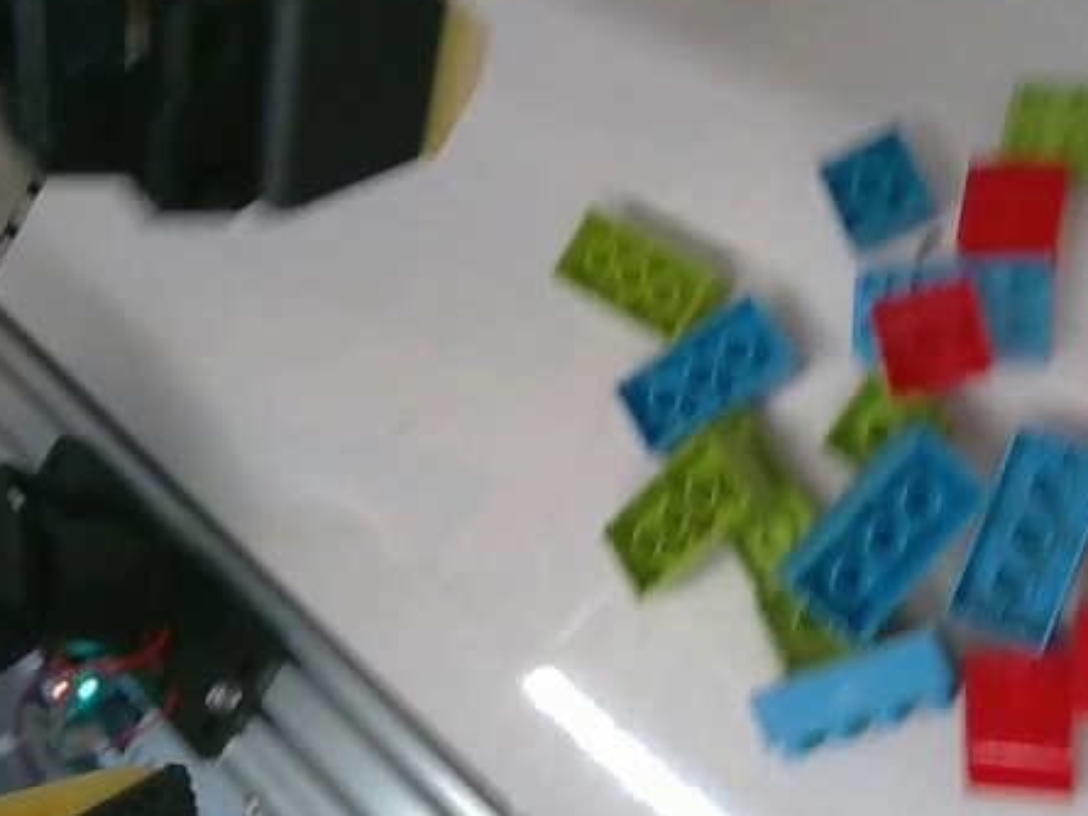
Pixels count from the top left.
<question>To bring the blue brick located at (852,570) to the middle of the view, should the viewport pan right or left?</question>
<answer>Right</answer>
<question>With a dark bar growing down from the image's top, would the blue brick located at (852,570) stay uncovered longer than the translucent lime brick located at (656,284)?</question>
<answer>Yes</answer>
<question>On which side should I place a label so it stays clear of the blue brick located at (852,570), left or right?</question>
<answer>Left</answer>
